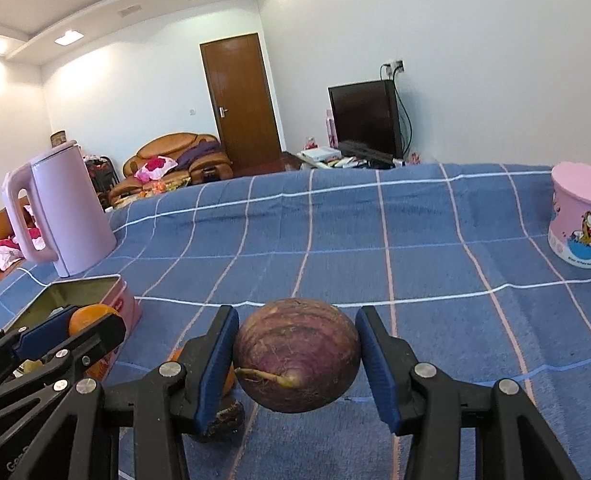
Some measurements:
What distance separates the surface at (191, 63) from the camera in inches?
The depth is 135.9 in.
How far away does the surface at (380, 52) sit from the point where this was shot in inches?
Maybe 57.2 in.
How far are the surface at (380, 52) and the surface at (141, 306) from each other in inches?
About 70.8 in.
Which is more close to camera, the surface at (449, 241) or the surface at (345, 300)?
It looks like the surface at (345, 300) is nearer.
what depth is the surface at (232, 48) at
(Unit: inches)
About 139.1 in from the camera.
